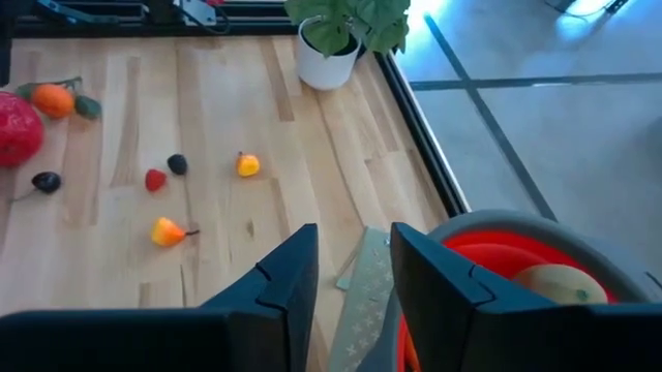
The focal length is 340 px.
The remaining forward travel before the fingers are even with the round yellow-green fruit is eight centimetres.
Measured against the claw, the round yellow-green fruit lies right.
